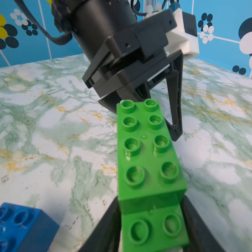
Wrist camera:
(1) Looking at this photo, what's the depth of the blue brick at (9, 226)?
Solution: Depth: 0.097m.
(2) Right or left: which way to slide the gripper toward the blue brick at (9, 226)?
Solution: That's left.
